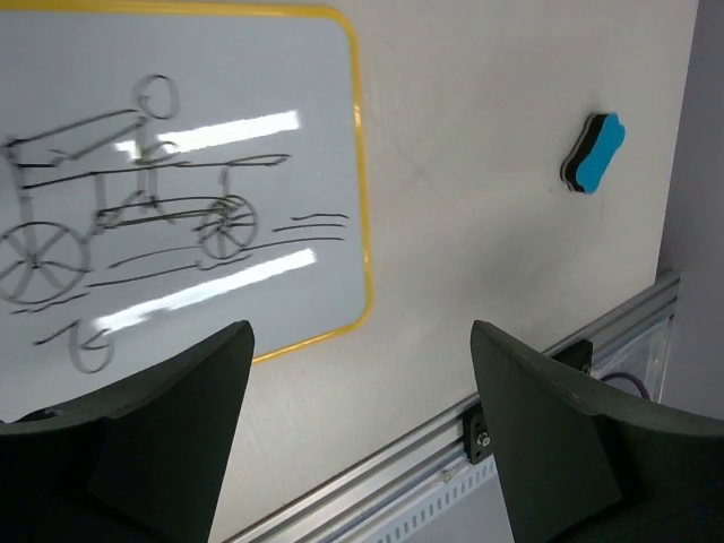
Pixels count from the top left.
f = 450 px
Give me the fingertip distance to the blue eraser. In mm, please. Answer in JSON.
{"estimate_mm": 370}

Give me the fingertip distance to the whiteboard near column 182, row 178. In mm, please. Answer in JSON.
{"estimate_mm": 148}

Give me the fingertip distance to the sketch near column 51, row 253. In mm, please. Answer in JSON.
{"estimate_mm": 168}

